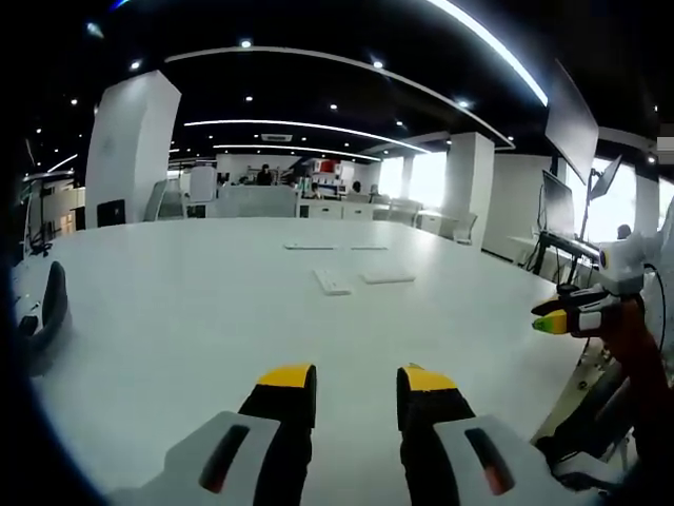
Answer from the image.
[INFO] closest between the point at <515, 178> and the point at <225, 175>: The point at <515, 178>
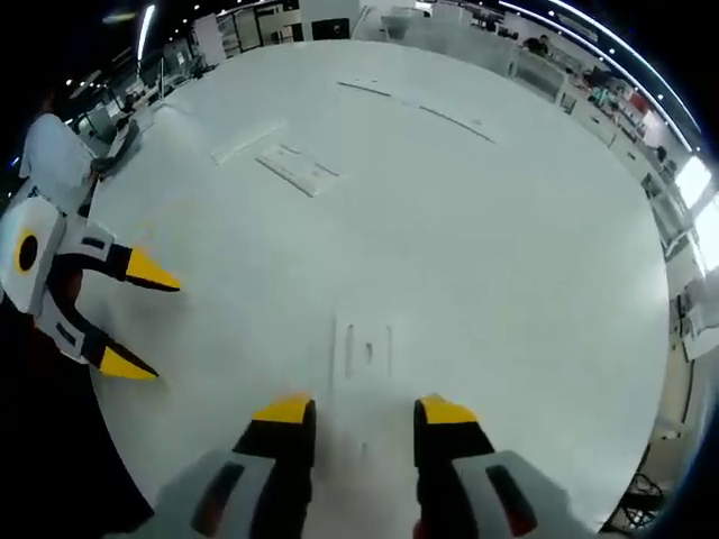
[INFO] closest between the point at <187, 155> and the point at <318, 277>: The point at <318, 277>
